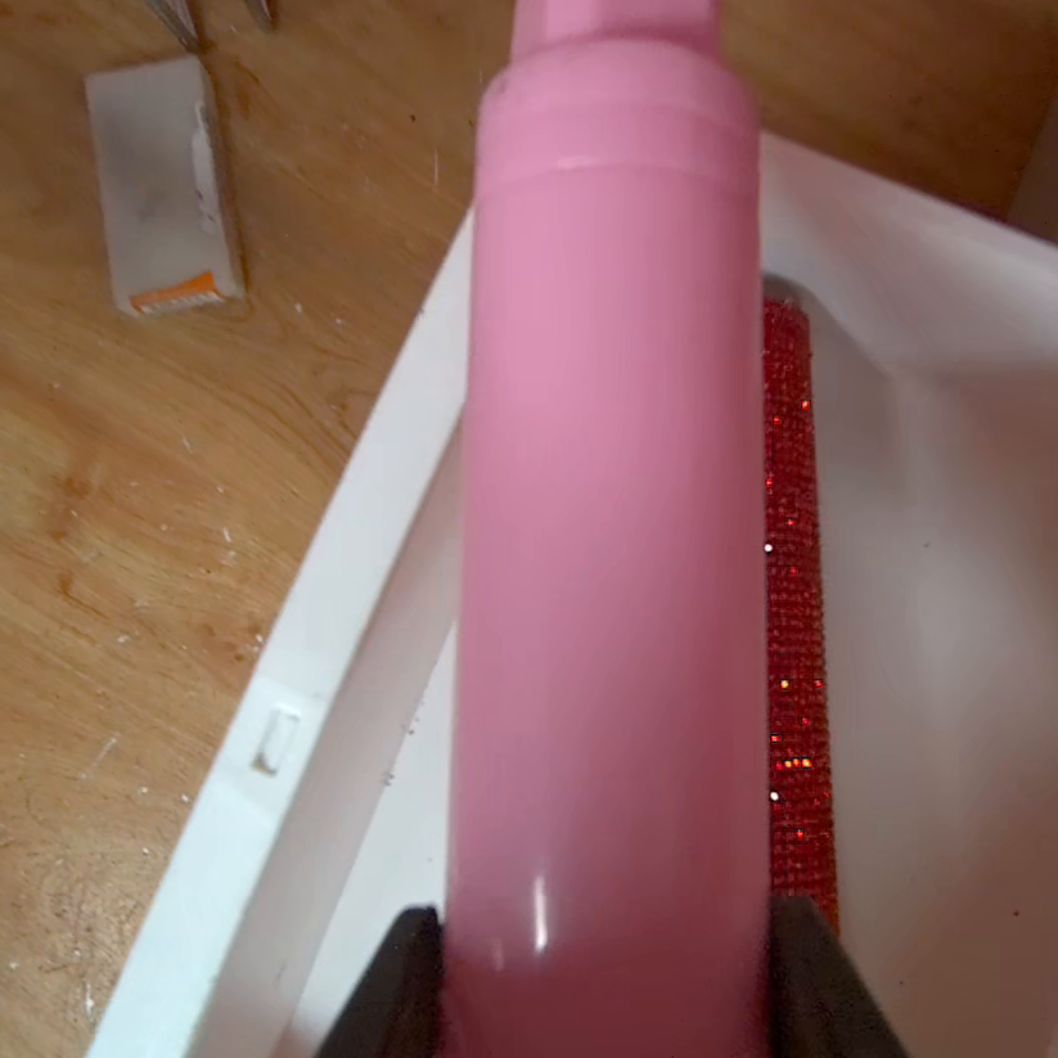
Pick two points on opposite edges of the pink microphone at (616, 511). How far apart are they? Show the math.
Actual size: about 2.9 cm
Edges: (465, 507), (763, 516)
Size in the image = sqrt((763 - 465)^2 + (516 - 507)^2) = 298 px
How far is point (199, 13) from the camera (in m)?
0.389
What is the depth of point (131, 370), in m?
0.365
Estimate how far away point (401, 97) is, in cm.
38.9
